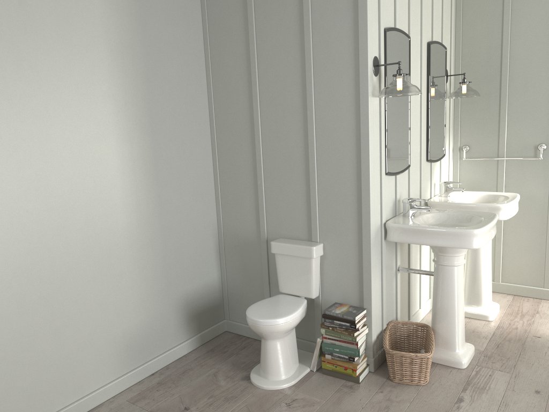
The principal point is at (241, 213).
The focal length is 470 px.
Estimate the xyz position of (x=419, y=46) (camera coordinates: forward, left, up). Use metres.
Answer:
(3.21, -1.21, 1.13)

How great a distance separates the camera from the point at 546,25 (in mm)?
3490

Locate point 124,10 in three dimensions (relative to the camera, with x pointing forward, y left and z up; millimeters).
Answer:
(2712, 670, 1161)

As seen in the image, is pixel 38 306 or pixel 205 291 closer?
pixel 38 306

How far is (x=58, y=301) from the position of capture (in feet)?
8.20

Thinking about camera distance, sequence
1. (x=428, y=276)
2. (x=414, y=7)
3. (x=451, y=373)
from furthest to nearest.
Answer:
(x=428, y=276), (x=414, y=7), (x=451, y=373)

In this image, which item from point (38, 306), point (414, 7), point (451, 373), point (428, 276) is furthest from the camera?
point (428, 276)

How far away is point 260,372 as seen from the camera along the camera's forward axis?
2.90 meters

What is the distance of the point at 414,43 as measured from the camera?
3130 mm

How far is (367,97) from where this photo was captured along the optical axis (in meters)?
2.60

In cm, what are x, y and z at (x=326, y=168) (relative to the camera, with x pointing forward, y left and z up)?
(285, -51, 27)

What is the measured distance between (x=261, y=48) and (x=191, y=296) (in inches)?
67.5

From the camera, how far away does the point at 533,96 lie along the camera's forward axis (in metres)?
3.62

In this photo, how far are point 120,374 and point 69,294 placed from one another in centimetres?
64

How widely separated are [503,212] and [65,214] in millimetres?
2787

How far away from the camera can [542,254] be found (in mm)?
3773

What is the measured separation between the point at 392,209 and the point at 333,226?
0.42m

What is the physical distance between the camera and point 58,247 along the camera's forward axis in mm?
2482

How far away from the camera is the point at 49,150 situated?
2.41 meters

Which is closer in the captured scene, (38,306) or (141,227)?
(38,306)

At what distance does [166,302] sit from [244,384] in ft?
2.39

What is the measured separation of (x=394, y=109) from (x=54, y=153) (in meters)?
1.97
